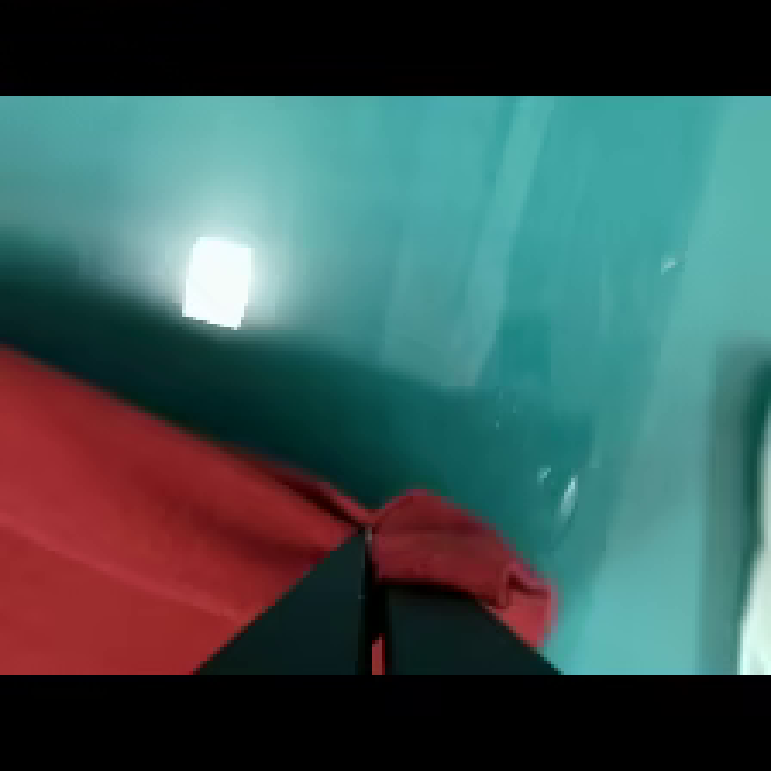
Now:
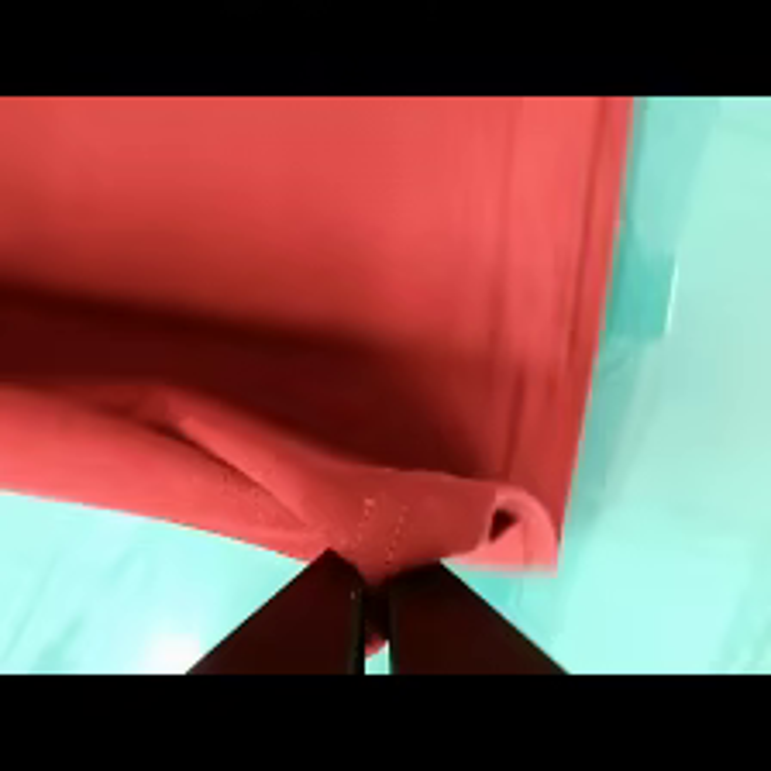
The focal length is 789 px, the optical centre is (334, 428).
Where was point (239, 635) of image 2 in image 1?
on the gripper
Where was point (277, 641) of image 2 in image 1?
on the gripper
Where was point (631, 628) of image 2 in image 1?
out of view
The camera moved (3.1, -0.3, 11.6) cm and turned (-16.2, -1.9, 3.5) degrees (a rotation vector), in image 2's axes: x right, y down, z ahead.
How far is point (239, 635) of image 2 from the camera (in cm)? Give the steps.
Same point in image 1: it moves with the camera, so can't triangulate
Depth by eye ≈ 11.7 cm
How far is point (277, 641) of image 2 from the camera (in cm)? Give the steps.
Same point in image 1: it moves with the camera, so can't triangulate
Depth by eye ≈ 11.4 cm
